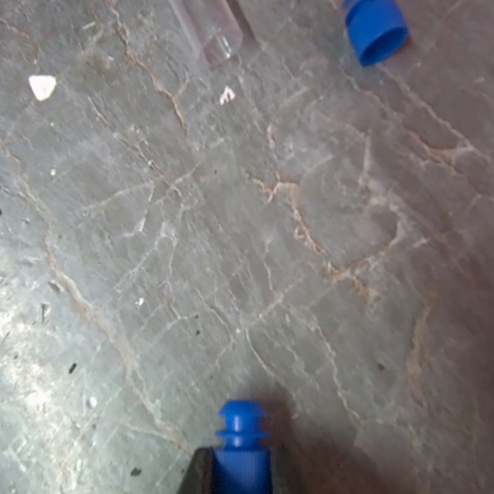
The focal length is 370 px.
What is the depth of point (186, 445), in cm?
10.6
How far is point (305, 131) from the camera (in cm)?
11.9
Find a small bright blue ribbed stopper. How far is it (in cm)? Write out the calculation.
Position in the image: (241, 470)
Opposite edges: (215, 452), (269, 452)
Apparent span = 269 - 215 = 54 px
Physical span ≈ 1.3 cm
Distance from the camera = focal length · physical span / apparent span = 370 · 1.3 / 54 = 8.9 cm
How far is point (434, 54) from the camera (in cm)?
12.3
